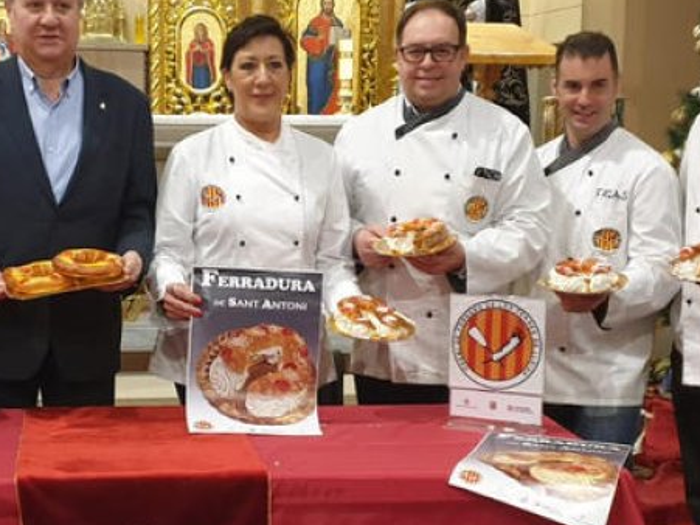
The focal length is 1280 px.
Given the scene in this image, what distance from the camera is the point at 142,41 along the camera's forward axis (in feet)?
25.2

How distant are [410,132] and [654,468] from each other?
2.19 m

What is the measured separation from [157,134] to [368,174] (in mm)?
2936

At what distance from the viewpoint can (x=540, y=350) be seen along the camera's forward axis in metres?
2.90

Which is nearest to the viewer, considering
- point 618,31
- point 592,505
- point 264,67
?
point 592,505

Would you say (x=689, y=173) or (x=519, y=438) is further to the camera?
(x=689, y=173)

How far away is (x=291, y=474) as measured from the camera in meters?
2.48

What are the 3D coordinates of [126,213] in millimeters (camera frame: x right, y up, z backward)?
(-557, 122, -3161)

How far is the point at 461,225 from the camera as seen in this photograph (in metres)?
3.24

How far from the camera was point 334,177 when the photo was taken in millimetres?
3202

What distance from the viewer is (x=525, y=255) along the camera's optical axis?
317cm

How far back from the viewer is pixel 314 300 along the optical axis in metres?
2.82

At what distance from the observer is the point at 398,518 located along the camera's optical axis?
2.53m

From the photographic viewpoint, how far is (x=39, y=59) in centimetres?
299

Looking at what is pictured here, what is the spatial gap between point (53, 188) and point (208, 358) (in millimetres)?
582

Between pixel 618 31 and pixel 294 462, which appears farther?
pixel 618 31

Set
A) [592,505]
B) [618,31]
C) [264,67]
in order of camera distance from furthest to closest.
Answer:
[618,31]
[264,67]
[592,505]

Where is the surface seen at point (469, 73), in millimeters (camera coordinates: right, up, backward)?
(582, 928, -6441)

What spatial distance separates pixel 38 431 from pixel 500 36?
387 centimetres

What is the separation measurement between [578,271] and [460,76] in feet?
1.87

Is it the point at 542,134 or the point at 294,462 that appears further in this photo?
the point at 542,134

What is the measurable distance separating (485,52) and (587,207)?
2632 millimetres

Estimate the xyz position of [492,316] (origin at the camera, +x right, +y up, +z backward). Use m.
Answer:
(0.31, -0.12, -2.88)
